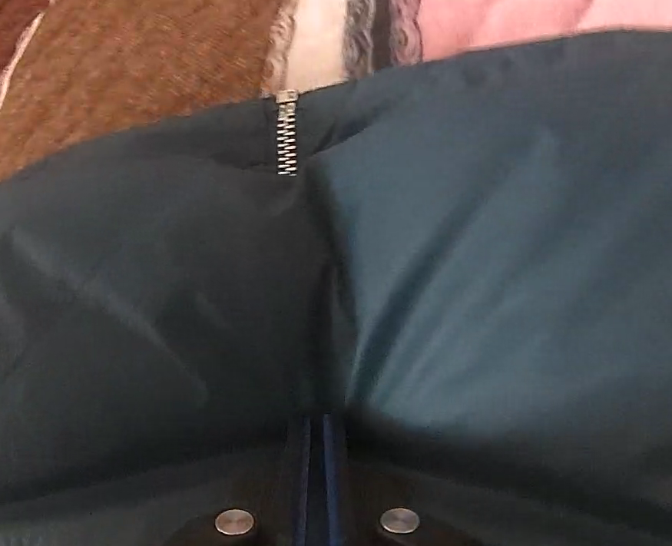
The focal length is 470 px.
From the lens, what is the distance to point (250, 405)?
0.12 metres

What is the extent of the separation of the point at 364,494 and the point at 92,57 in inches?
12.70

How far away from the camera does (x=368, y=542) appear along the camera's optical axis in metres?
0.07

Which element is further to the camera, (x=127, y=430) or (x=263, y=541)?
(x=127, y=430)

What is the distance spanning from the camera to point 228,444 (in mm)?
117

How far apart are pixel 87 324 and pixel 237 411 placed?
47 mm

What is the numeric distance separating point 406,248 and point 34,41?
1.389ft

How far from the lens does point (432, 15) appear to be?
190 mm

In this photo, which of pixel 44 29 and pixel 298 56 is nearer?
pixel 298 56

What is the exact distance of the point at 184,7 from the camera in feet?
0.85

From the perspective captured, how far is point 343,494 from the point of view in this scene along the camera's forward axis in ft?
0.28

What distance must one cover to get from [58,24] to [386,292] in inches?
15.99

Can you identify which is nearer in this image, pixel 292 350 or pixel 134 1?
pixel 292 350

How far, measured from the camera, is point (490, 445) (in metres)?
0.10

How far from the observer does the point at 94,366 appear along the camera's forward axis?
0.11 meters

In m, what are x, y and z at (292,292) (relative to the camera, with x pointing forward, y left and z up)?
(0.127, 0.012, -0.005)

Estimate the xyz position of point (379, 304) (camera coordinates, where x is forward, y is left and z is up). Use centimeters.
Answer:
(12.0, -1.1, -0.8)

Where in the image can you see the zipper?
[287, 131]
